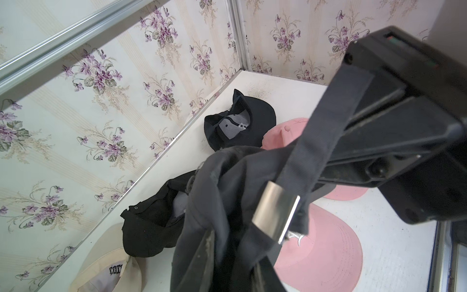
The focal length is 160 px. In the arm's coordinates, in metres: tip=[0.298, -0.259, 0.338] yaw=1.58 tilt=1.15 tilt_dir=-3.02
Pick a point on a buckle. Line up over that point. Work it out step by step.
Buckle: pixel (275, 212)
Spot straight below the gripper: (230, 236)
Gap right in the image ≈ 0.026 m
Gap up in the image ≈ 0.004 m
Image right, in the arm's axes = (cos(yaw), sin(yaw)) = (cos(1.58), sin(1.58)) = (-0.009, 1.000)
Image up, in the arm's axes = (-sin(yaw), cos(yaw)) = (-1.000, -0.009)
Move = gap right × image right + gap up × image up = 0.026 × (-0.009, 1.000) + 0.004 × (-1.000, -0.009) = (-0.004, 0.026) m
New position = tip + move = (0.298, -0.259) + (-0.004, 0.026) = (0.294, -0.233) m
Distance to move = √((-0.004)² + 0.026²) = 0.026 m
Lined up already (within 0.02 m)? 0.026 ≥ 0.02, so no
